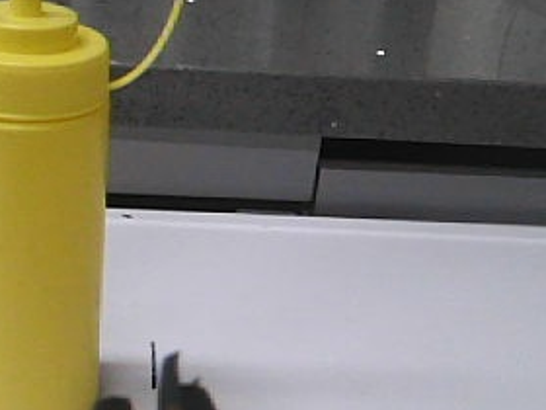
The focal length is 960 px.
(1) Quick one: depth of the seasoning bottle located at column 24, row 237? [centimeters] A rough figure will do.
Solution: 34 centimeters.
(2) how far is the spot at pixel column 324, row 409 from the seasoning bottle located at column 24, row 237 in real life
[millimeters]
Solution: That's roughly 171 millimeters.
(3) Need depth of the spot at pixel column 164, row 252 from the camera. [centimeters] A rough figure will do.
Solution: The depth is 55 centimeters.
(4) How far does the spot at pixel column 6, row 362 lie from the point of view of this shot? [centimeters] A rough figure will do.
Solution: I'd estimate 36 centimeters.
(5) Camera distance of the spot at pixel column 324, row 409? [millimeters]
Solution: The depth is 441 millimeters.
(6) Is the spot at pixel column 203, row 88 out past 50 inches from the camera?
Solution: no
